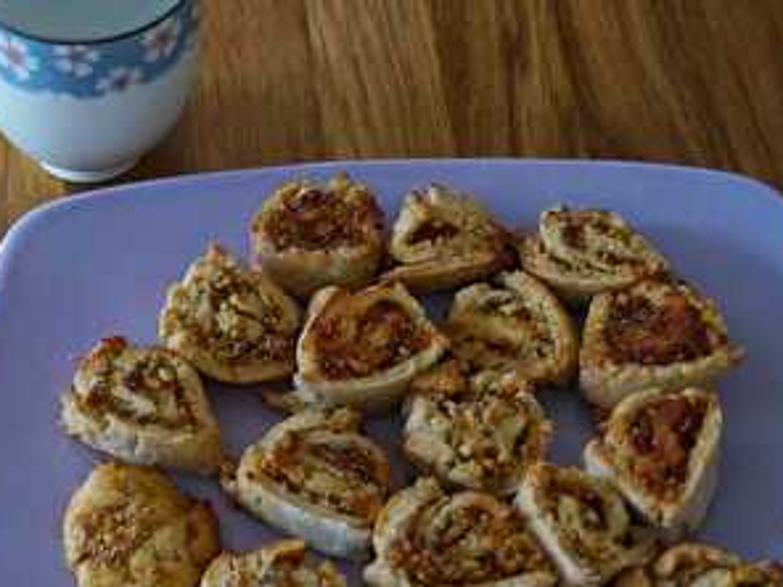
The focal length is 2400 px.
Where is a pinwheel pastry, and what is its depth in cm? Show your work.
Location: (456, 559)
Edge pixels: (374, 540), (554, 583)
Apparent span = √((554 - 374)² + (583 - 540)²) = 185 px
True span ≈ 5.3 cm
Depth = focal length × true span / apparent span = 2400 × 5.3 / 185 = 68.8 cm
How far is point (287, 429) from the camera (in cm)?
71.5
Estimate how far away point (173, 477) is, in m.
0.72
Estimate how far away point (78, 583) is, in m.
0.70
